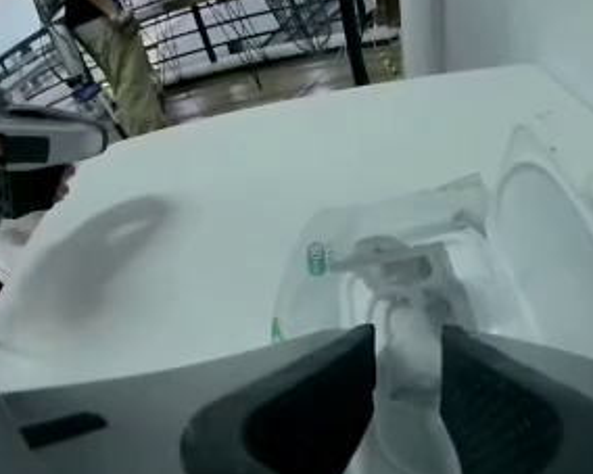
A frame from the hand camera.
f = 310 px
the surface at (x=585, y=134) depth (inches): 7
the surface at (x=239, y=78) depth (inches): 102
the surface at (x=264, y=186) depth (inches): 10
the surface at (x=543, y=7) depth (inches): 8
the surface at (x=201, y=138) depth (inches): 14
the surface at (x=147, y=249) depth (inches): 10
